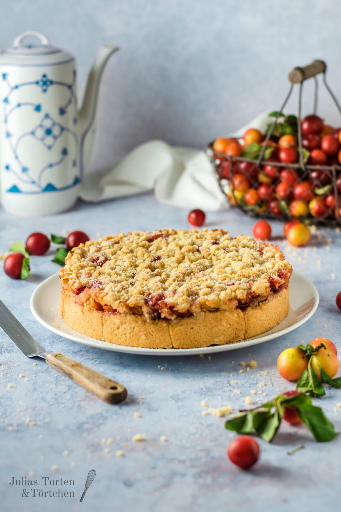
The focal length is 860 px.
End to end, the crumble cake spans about 22.9 centimetres.
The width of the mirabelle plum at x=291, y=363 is 3.1 centimetres.
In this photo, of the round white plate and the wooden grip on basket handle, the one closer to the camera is the round white plate.
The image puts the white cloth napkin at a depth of 142.1 centimetres.
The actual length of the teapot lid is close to 8.6 centimetres.
